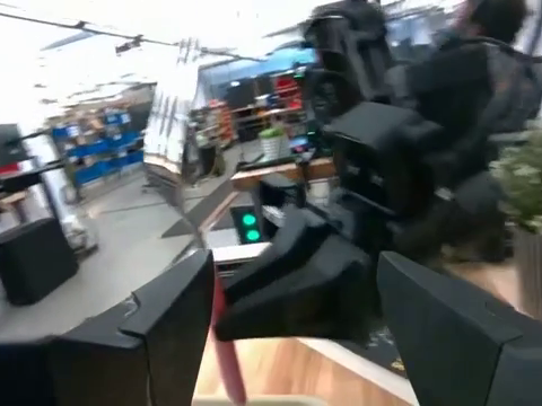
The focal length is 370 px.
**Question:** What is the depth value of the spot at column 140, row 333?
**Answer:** Approx. 6 centimeters.

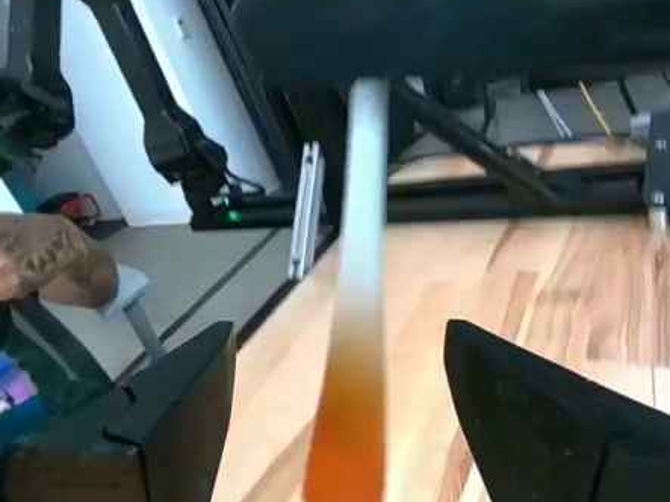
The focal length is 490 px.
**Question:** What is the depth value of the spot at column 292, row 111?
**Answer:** Approx. 53 centimeters.

